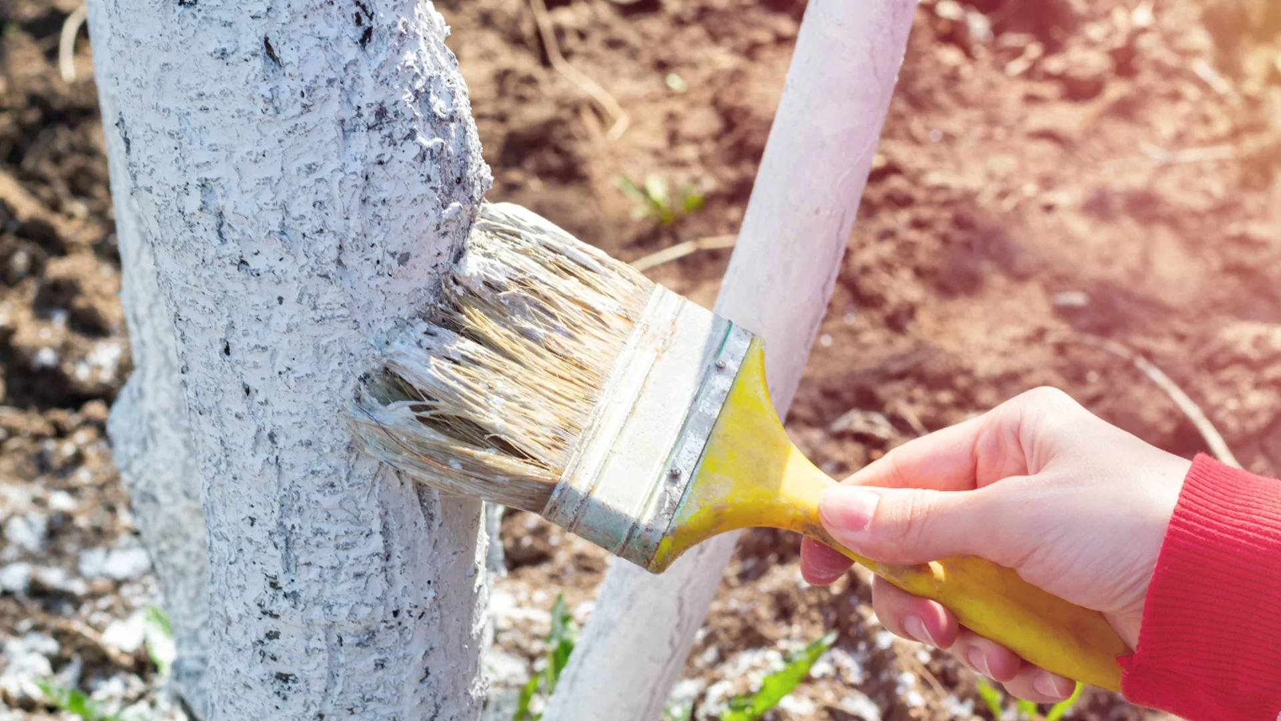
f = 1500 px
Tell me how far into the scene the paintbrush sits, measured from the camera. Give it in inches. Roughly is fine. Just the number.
18
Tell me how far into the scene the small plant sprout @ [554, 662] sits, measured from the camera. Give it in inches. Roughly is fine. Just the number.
27
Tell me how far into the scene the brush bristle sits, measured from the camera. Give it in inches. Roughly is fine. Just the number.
18
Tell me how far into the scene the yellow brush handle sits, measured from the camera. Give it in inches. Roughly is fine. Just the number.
19
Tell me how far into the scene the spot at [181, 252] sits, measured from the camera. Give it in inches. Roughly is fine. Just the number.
16
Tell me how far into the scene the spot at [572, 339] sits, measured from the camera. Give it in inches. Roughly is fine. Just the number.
18
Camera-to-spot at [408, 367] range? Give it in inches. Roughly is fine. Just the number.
17
